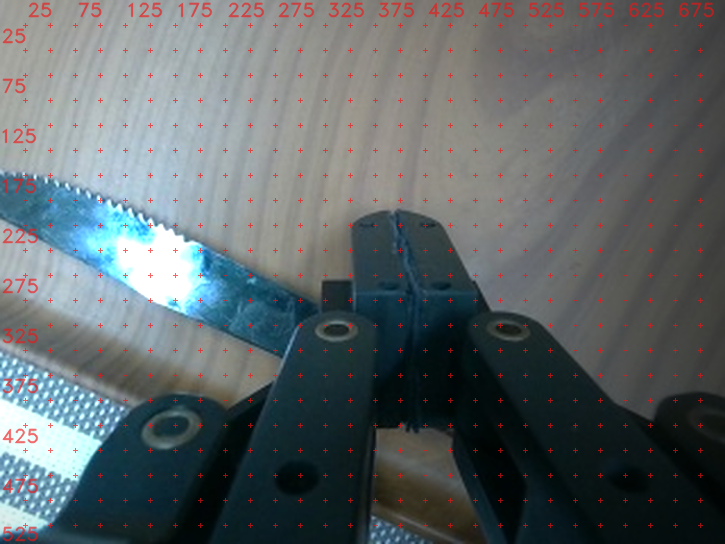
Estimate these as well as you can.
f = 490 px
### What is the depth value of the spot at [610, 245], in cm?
11.2cm

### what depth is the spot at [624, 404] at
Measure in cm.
11.3cm

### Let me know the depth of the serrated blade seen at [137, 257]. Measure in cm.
10.6cm

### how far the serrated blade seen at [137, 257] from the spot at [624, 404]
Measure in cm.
11.5cm

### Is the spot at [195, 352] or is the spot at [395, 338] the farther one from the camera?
the spot at [195, 352]

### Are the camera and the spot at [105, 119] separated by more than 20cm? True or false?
false

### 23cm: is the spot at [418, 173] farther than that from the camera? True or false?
false

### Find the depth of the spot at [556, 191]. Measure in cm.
11.1cm

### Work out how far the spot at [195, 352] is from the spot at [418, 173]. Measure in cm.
6.3cm

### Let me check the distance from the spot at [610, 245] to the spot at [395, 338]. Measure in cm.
6.2cm

